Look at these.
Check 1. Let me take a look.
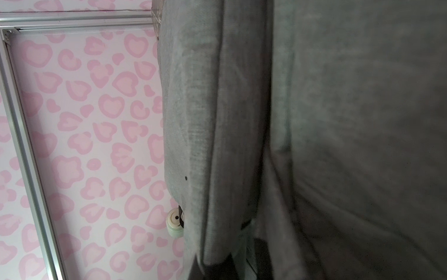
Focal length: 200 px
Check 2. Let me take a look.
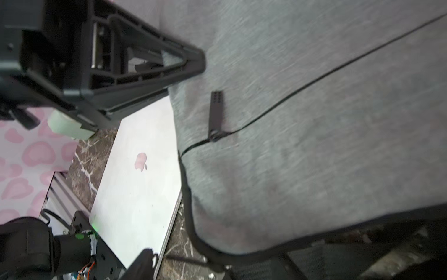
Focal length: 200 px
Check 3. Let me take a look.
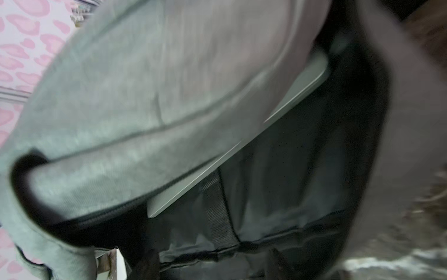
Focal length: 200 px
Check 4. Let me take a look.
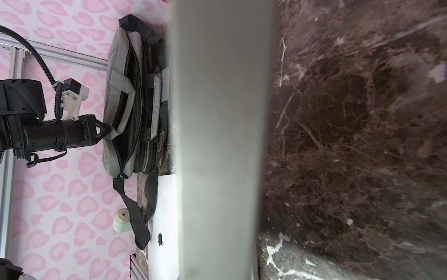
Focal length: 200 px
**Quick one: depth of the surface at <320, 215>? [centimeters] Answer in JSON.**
{"value_cm": 20.1}

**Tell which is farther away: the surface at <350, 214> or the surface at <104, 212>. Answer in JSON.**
{"value": "surface at <104, 212>"}

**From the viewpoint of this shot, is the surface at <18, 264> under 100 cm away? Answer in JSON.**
{"value": true}

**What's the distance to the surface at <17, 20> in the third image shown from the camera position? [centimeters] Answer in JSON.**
{"value_cm": 46.0}

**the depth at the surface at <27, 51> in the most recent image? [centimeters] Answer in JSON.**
{"value_cm": 64.6}

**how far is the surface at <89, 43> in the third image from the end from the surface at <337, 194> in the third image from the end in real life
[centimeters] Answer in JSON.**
{"value_cm": 15.5}

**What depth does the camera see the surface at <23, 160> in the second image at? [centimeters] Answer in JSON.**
{"value_cm": 49.4}

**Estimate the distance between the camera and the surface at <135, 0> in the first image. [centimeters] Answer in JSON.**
{"value_cm": 54.9}

